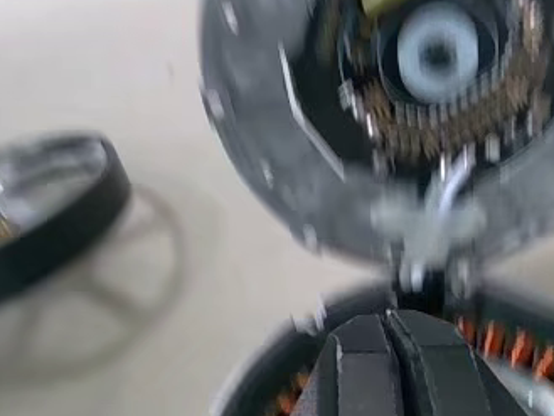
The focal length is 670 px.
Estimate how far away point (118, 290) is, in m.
0.205
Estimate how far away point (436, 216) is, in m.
0.140
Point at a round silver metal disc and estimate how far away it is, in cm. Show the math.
Pixel: (438, 37)
Edges: (438, 4), (438, 101)
Size in pixels = 101 - 4 = 97 px
Actual size ≈ 1.8 cm
Distance = focal length · actual size / size in pixels = 670 · 1.8 / 97 = 12.4 cm
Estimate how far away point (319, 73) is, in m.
0.131
